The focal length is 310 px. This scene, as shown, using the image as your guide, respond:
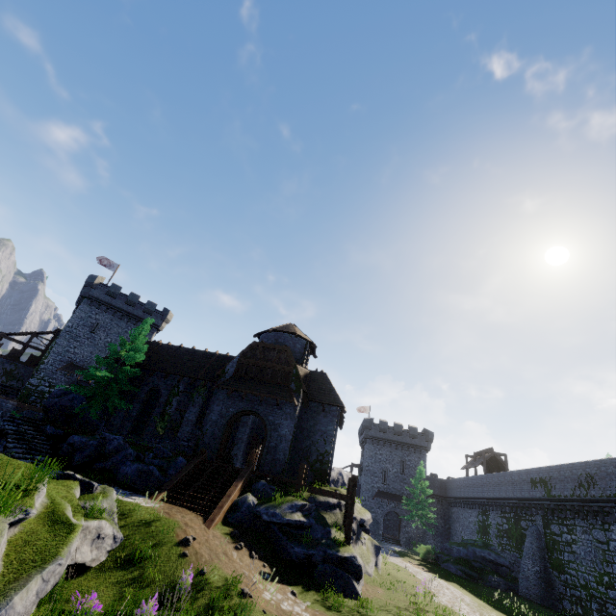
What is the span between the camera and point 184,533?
37.8 feet

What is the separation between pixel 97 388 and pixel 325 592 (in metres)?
20.1

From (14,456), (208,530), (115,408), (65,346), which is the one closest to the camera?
(208,530)

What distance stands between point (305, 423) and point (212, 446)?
7.15 meters

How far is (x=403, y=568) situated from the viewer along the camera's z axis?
25031 millimetres

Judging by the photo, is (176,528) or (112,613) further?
(176,528)

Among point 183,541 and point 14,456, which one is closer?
point 183,541

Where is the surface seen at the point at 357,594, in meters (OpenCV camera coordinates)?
(2.27, 13.10, 14.09)

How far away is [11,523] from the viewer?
6535 millimetres

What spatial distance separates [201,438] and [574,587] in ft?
100

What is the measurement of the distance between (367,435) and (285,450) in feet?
121

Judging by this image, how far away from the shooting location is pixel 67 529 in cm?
722

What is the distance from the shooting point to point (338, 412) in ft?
82.6

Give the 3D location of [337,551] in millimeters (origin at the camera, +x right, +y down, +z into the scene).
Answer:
(1399, 11629, 14680)

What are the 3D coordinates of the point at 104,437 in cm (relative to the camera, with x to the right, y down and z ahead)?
(-1167, 742, 1766)

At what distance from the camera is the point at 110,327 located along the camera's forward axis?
4178 cm

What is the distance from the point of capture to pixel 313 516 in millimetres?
16234

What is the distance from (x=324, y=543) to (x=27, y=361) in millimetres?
42095

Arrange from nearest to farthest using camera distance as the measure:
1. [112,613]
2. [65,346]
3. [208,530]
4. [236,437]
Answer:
[112,613], [208,530], [236,437], [65,346]

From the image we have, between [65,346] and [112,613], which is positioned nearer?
[112,613]

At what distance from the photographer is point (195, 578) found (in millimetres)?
9883

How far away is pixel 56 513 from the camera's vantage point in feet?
25.6

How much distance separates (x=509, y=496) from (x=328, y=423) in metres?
24.3
